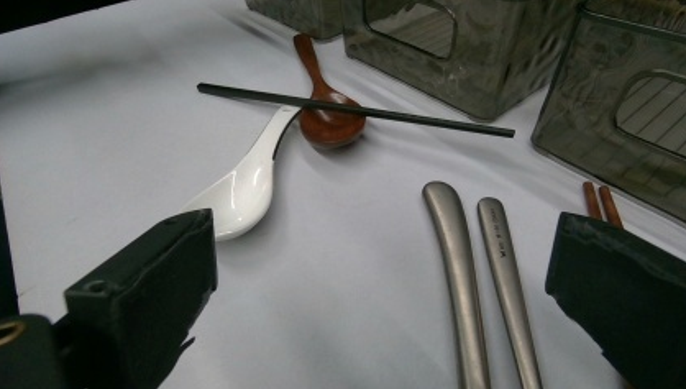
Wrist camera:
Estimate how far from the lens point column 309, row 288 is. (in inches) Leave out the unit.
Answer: 6.3
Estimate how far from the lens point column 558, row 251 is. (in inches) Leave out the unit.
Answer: 3.2
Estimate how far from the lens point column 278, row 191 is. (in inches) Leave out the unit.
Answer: 8.1
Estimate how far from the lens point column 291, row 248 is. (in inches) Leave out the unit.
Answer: 6.9
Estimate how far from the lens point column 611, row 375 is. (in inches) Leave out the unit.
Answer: 4.9
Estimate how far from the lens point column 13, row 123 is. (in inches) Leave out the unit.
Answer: 11.2
